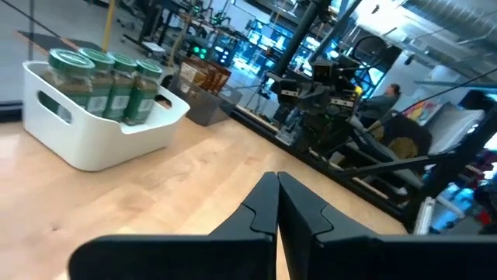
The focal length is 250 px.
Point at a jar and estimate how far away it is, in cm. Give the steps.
Position in the image: (102, 82)
Opposite edges: (95, 49), (103, 112)
Size in the image = √((103 - 95)² + (112 - 49)²) = 64 px
Physical size ≈ 9.0 cm
Depth = focal length × physical size / size in the image = 250 × 9.0 / 64 = 35.2 cm
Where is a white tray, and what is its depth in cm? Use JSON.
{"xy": [95, 143], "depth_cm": 28.5}
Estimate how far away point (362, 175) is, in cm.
73.6
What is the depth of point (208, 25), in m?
4.022
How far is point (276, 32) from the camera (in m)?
4.187
